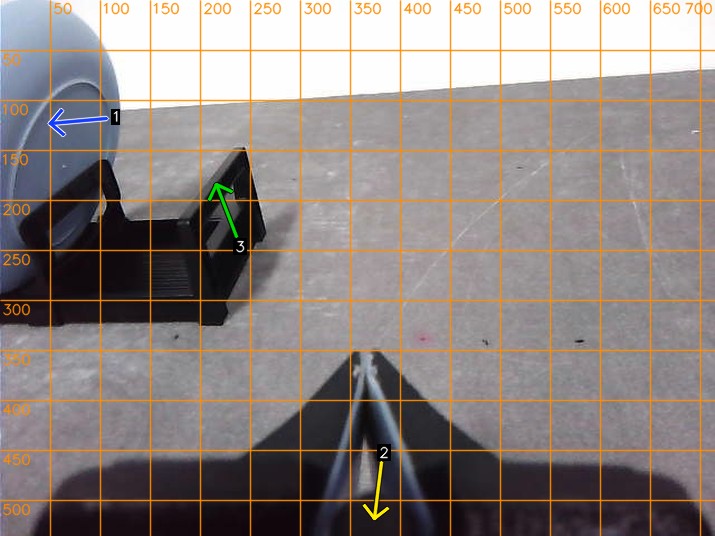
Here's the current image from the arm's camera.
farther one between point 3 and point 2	point 3
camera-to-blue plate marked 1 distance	310 mm
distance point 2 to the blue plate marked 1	298 mm
